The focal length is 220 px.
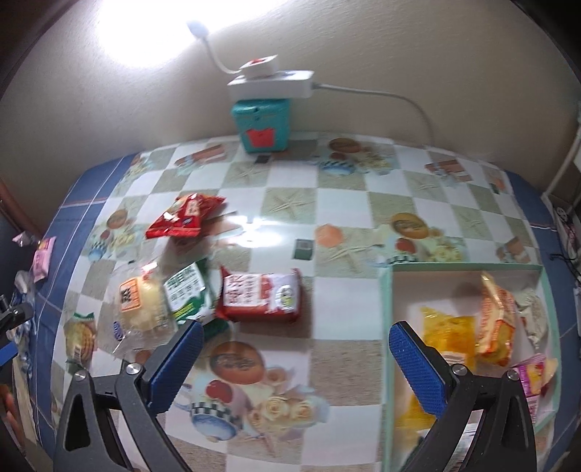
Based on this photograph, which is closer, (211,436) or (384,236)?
(211,436)

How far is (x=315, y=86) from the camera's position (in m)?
0.236

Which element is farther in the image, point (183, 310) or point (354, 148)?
point (354, 148)

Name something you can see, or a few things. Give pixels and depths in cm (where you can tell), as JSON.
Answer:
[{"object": "table", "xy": [363, 327], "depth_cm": 19.0}, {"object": "box", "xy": [389, 320]}, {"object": "red cracker pack", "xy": [263, 296], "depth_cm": 18.4}]

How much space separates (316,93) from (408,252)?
279mm

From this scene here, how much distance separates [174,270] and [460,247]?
1.131 feet

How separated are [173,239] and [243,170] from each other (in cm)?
14.1

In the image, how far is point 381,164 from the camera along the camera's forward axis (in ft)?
0.991

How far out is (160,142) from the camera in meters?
0.361

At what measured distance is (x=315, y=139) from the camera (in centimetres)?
33.6

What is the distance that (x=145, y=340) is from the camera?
0.161 m

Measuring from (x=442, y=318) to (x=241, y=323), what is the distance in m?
0.180

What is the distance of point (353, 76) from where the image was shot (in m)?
0.253

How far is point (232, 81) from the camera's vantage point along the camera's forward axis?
23.4cm

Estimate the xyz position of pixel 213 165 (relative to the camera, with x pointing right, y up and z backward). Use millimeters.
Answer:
(-128, 144, -317)

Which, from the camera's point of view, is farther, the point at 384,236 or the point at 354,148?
the point at 354,148

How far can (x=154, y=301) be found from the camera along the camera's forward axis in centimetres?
17.7

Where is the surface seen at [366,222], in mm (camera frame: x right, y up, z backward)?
(84, 39, -247)
